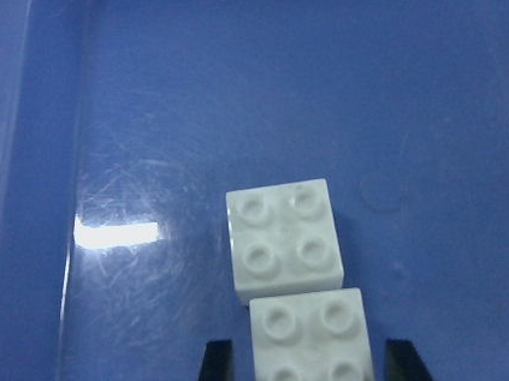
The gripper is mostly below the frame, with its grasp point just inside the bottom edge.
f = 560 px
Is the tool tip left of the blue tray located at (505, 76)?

yes

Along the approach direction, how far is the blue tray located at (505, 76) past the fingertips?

2.4 inches

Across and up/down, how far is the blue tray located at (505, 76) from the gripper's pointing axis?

right 3.1 inches, up 3.4 inches

